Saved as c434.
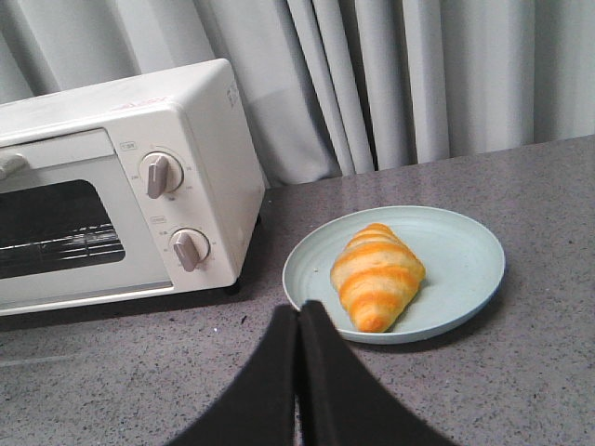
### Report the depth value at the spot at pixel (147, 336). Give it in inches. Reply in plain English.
The camera is 17.4 in from the spot at pixel (147, 336).

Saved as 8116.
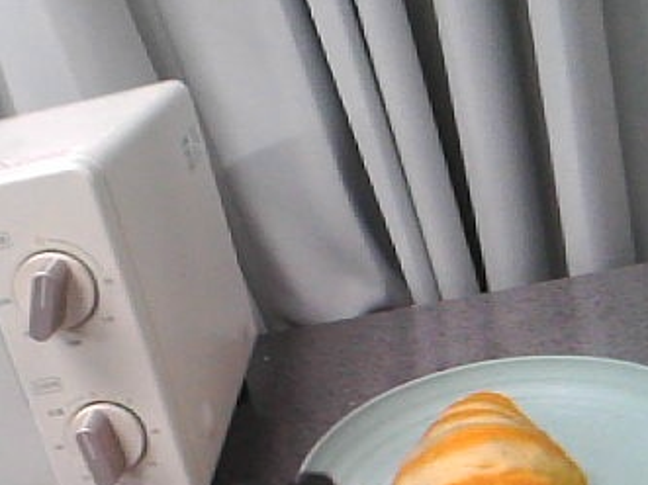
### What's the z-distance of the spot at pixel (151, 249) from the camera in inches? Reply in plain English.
The spot at pixel (151, 249) sits about 18.1 in away.

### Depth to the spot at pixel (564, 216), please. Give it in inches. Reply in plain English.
The camera is 27.0 in from the spot at pixel (564, 216).

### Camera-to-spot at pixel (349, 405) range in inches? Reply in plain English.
Maybe 22.9 in.

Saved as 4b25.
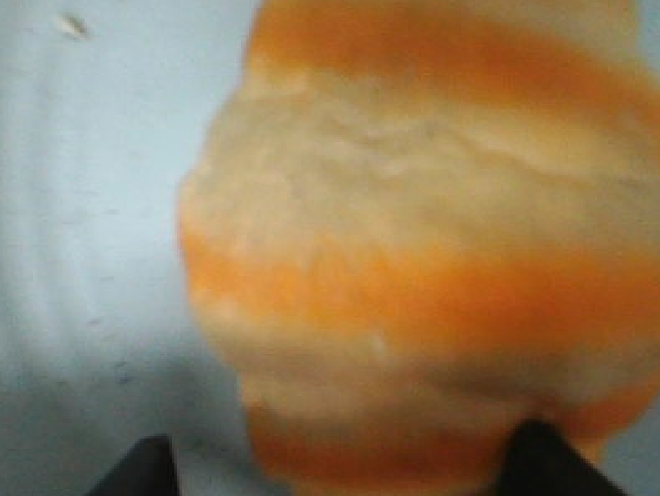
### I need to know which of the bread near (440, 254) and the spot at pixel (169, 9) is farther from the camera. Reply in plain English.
Probably the spot at pixel (169, 9).

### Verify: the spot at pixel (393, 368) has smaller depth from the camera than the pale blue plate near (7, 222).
yes

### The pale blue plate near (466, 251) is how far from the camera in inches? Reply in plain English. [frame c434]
It's 17.3 in away.

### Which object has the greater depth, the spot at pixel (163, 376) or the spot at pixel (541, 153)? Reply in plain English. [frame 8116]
The spot at pixel (541, 153), I'd say.

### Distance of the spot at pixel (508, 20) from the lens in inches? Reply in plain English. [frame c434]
Somewhere near 22.3 in.

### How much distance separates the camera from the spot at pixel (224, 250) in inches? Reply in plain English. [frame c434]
Looks like 16.8 in.

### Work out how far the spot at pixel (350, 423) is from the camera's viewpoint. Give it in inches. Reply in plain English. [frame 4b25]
I'd estimate 4.3 in.

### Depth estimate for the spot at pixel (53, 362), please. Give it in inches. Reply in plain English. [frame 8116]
Maybe 17.1 in.

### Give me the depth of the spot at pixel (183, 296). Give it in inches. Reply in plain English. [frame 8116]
The depth is 19.4 in.

